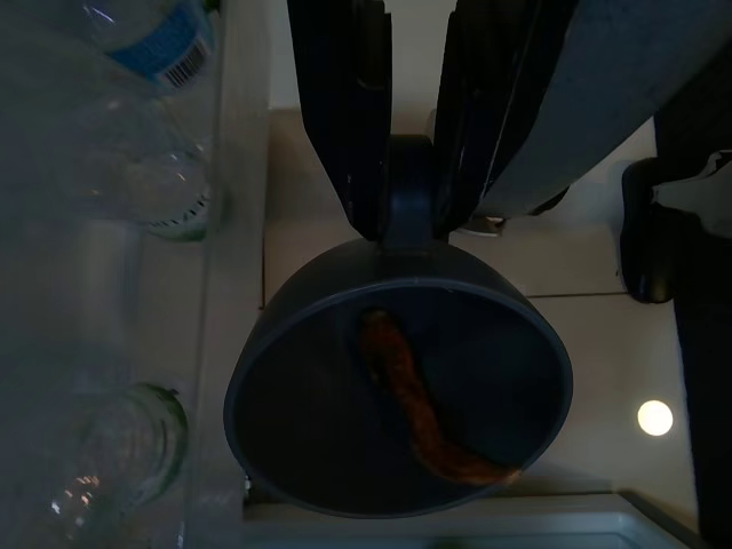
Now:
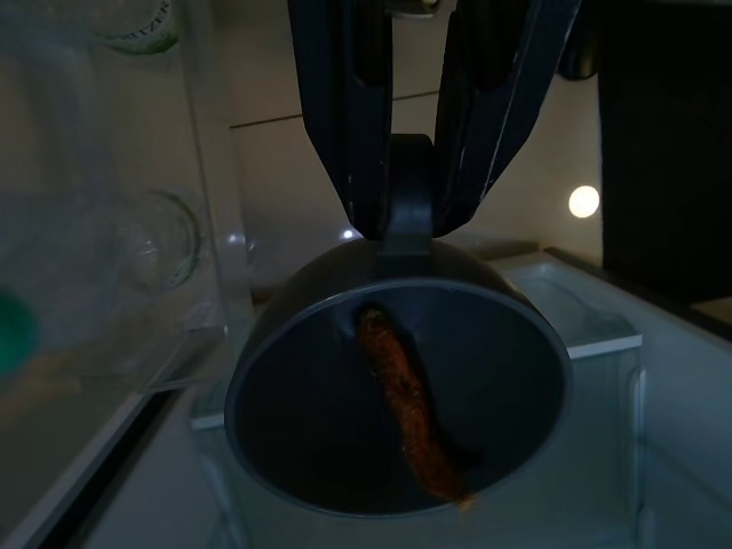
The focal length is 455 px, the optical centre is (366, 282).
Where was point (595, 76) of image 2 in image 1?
[670, 301]
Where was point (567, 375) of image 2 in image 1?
on the gripper
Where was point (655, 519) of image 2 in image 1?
out of view
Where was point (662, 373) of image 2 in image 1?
out of view
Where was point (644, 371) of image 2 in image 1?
out of view
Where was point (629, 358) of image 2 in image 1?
out of view
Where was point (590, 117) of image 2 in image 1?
[668, 343]
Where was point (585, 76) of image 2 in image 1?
[658, 299]
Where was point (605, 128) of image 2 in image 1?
[687, 357]
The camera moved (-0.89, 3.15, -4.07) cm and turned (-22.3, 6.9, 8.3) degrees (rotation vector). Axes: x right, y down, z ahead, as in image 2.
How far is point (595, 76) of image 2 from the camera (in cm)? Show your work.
In image 1: (670, 301)
Lens distortion: small
Without the rotation = (670, 301) rotated by (22.3, -6.9, -8.3) degrees = (603, 81)
Disparity in x = 603 - 595 = 8 px, too small to triangulate
Depth ~ 67.7 cm
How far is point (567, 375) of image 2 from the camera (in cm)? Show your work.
In image 1: it moves with the camera, so can't triangulate
Depth ~ 13.0 cm
